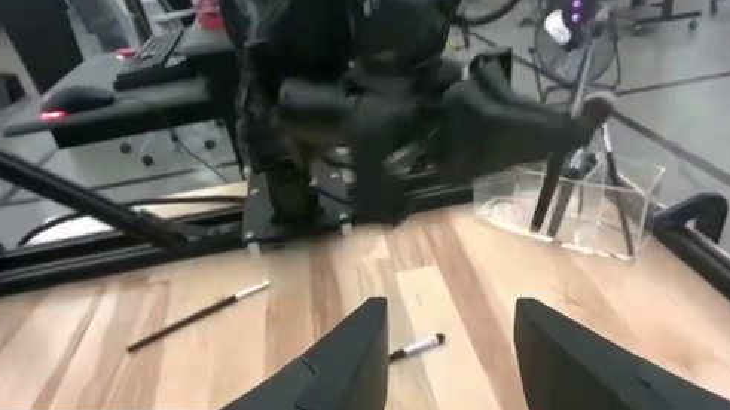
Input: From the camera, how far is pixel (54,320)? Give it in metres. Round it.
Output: 0.51 m
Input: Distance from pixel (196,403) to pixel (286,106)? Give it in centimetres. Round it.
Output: 24 cm
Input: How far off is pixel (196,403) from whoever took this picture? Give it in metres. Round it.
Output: 0.38 m
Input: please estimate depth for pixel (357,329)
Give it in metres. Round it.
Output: 0.09 m
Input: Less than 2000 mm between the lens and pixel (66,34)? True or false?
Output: false
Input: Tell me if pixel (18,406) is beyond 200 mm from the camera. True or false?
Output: true
